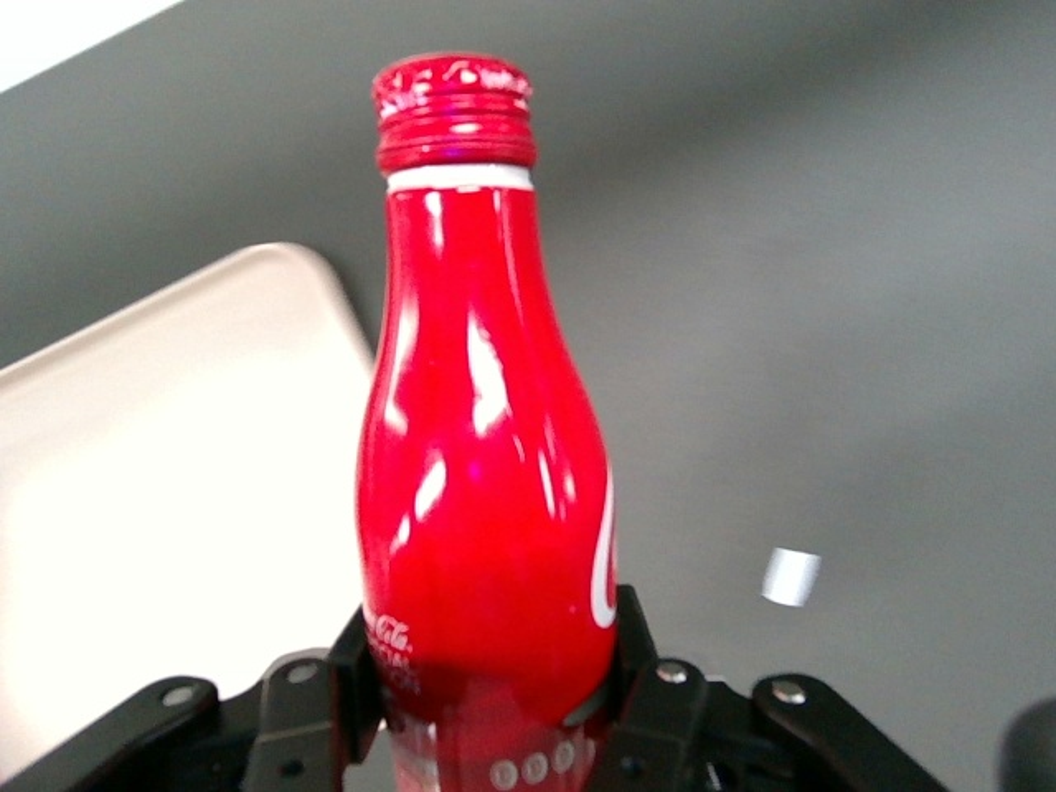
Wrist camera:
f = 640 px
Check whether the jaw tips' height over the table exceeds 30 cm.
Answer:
No.
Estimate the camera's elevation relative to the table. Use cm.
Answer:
34.6
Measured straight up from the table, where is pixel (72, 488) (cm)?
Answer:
0.0
